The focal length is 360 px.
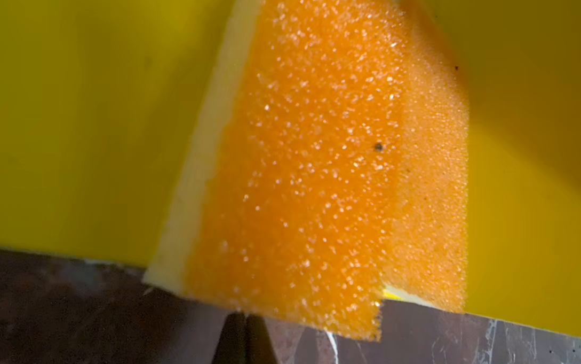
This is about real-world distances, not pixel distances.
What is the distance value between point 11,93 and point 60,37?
1.5 cm

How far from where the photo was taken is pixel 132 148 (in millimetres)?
81

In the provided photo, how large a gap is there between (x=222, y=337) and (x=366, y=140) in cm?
6.8

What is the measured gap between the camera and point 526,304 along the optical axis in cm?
17.7

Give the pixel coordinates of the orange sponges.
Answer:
(311,121)

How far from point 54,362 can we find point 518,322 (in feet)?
0.59

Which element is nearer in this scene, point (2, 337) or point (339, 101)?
point (2, 337)

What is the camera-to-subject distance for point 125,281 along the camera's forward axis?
92 mm

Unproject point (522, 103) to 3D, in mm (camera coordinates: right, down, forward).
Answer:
(110, -37, 186)

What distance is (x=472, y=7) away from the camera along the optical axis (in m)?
0.21

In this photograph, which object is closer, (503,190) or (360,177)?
(360,177)

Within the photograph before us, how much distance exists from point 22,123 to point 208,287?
0.157 feet

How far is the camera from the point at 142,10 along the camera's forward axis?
82 millimetres

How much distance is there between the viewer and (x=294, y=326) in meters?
0.14

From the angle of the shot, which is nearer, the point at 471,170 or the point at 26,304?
the point at 26,304

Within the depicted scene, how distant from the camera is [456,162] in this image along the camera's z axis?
17.5 cm

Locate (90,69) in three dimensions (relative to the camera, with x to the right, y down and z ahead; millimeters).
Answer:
(-45, -23, 73)

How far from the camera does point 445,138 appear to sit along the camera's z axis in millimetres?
168
